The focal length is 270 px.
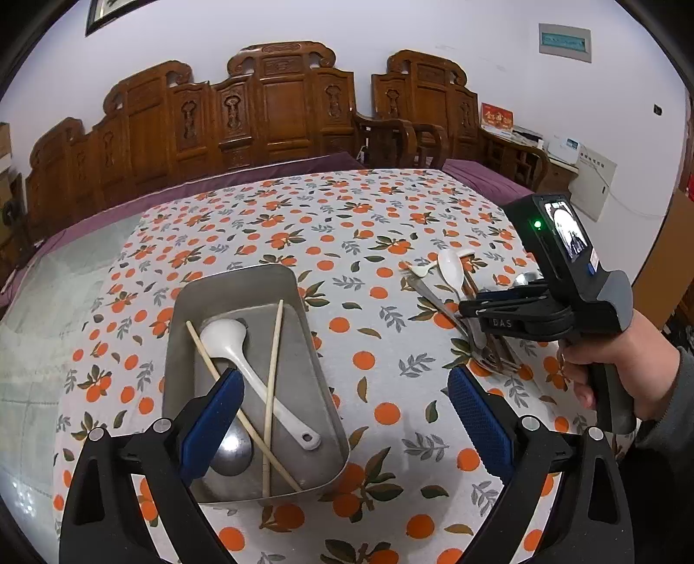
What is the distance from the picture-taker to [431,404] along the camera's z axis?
210mm

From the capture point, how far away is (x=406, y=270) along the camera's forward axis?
346 mm

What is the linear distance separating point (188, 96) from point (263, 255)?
3.859ft

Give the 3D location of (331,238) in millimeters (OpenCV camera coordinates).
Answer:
(-23, -86, 398)

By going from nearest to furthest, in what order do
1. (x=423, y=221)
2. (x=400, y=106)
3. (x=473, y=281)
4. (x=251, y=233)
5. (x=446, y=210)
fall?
(x=473, y=281) → (x=251, y=233) → (x=423, y=221) → (x=446, y=210) → (x=400, y=106)

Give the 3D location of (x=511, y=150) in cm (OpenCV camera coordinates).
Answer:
(89.1, -78.2, 108.3)

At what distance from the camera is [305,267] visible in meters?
0.342

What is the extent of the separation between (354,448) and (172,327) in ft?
0.599

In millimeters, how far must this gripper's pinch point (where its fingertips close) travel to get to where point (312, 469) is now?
106

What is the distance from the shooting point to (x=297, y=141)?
109.8 cm

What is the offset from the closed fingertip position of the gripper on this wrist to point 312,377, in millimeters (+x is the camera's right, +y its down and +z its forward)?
(-30, 38, 98)

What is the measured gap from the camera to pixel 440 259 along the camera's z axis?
1.151 ft

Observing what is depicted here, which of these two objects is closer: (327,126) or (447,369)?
(447,369)

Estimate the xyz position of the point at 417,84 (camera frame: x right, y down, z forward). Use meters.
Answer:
(0.385, -1.144, 1.079)

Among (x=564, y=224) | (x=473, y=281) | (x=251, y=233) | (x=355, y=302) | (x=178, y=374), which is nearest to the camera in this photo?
(x=564, y=224)

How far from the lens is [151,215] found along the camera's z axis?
0.495 m

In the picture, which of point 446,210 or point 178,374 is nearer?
point 178,374

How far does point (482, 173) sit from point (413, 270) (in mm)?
1108

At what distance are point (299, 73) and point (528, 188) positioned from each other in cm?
126.9

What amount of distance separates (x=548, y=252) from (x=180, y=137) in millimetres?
1397

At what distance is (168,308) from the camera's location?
283 mm

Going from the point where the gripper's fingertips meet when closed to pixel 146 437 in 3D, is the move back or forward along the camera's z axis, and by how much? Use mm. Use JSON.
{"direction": "back", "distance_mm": 75}

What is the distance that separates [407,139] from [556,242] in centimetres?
72.8

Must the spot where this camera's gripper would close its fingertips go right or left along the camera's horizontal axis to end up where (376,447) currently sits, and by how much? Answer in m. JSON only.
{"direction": "right", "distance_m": 0.023}

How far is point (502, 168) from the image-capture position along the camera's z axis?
118.5cm

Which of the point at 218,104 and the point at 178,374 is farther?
the point at 218,104

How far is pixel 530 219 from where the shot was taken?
15.5 centimetres
